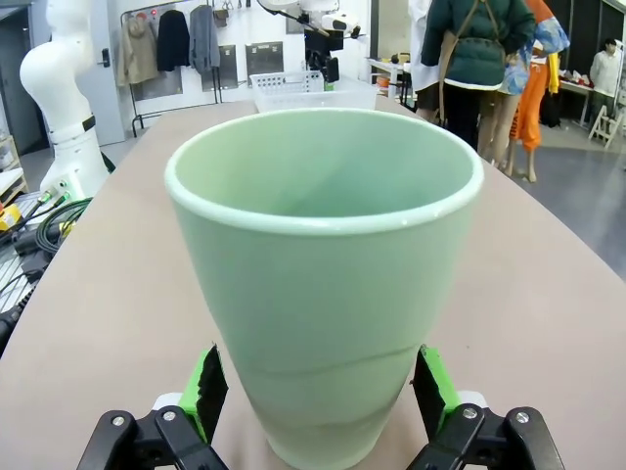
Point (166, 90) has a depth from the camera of 3.386 meters.
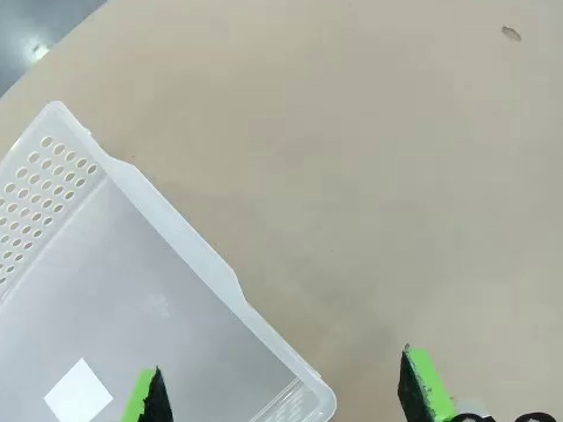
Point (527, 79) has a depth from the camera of 0.248 meters.
